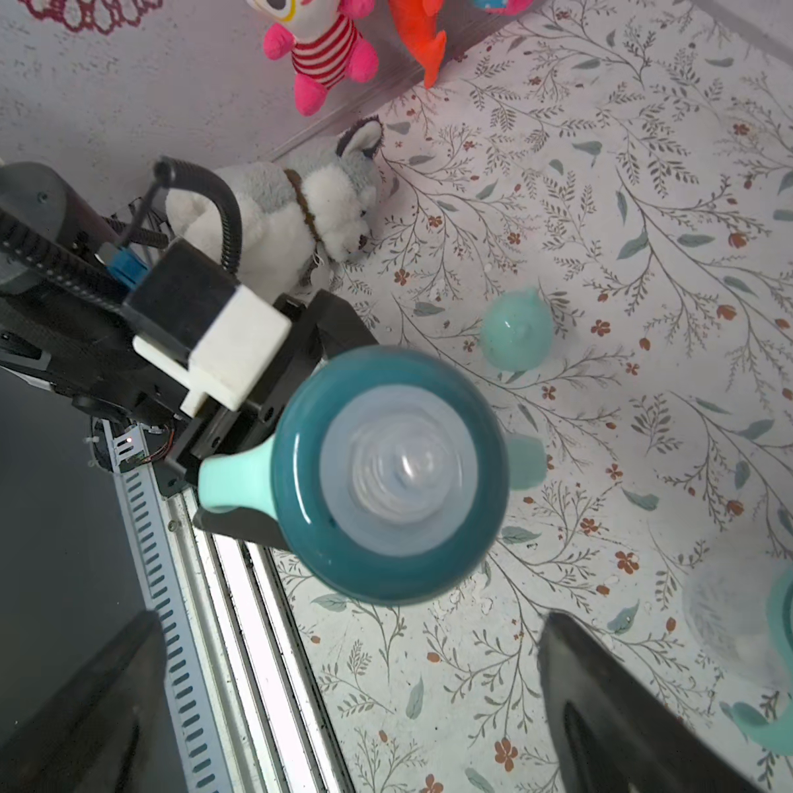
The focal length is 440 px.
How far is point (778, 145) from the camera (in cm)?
44.4
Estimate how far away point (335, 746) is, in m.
0.38
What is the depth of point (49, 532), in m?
0.50
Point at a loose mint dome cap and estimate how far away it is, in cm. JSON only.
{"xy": [517, 330], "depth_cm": 39.7}
